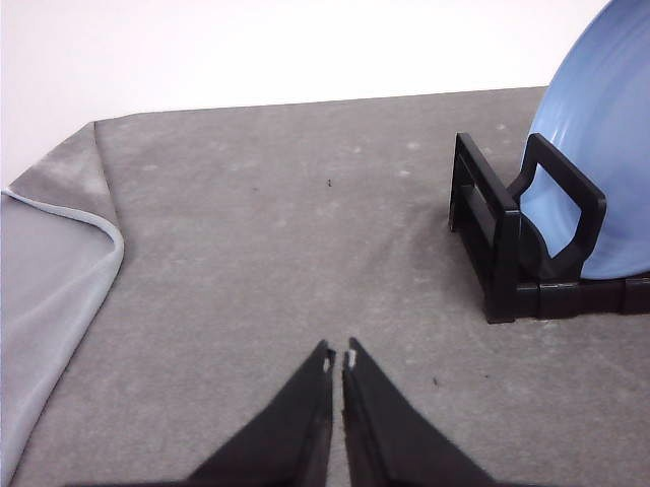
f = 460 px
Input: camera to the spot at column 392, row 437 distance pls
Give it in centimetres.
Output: about 7.8 centimetres
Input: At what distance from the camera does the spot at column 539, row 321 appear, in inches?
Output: about 11.2 inches
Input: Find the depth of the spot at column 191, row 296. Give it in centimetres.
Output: about 33.0 centimetres
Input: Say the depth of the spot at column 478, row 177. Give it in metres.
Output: about 0.293 metres
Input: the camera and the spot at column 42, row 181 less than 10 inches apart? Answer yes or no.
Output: no
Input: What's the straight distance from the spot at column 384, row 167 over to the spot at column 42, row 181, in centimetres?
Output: about 38.5 centimetres
